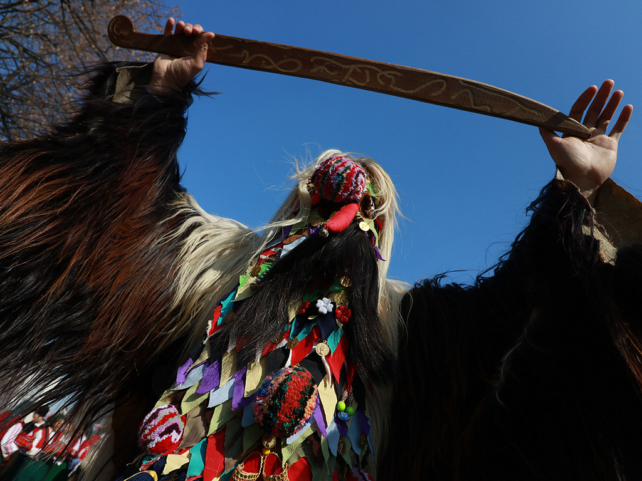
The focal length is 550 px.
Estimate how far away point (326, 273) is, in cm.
85.5
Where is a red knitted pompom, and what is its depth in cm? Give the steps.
Location: (340, 180)
Endpoints: (312, 175), (365, 185)
Size in the image = √((365 - 312)² + (185 - 175)²) = 54 px
Physical size ≈ 8.7 cm
Depth = focal length · physical size / size in the image = 550 · 8.7 / 54 = 88.6 cm
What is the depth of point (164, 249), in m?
0.953
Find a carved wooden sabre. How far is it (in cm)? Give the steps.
Location: (354, 73)
Endpoints: (111, 27), (585, 127)
Size in the image = √((585 - 111)² + (127 - 27)²) = 484 px
Physical size ≈ 84.6 cm
Depth = focal length · physical size / size in the image = 550 · 84.6 / 484 = 96.1 cm
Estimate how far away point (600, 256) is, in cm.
77.6
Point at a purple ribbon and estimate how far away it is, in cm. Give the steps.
Location: (239, 387)
Endpoints: (234, 409), (244, 366)
Size in the image = √((244 - 234)² + (409 - 366)²) = 44 px
Physical size ≈ 6.4 cm
Depth = focal length · physical size / size in the image = 550 · 6.4 / 44 = 80.0 cm
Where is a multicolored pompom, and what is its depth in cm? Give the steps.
Location: (286, 401)
Endpoints: (268, 431), (304, 368)
Size in the image = √((304 - 268)² + (431 - 368)²) = 73 px
Physical size ≈ 9.8 cm
Depth = focal length · physical size / size in the image = 550 · 9.8 / 73 = 73.8 cm
